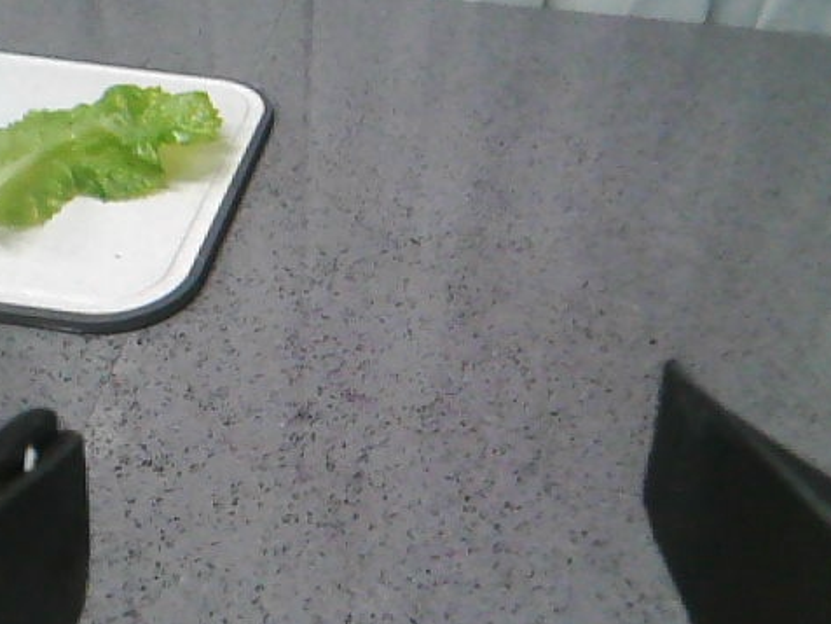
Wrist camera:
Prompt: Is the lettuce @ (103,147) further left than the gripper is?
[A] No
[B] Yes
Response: [B] Yes

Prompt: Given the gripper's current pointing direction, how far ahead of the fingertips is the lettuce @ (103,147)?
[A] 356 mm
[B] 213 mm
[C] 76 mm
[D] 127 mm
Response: [A] 356 mm

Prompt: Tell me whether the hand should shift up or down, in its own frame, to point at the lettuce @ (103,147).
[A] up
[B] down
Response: [B] down

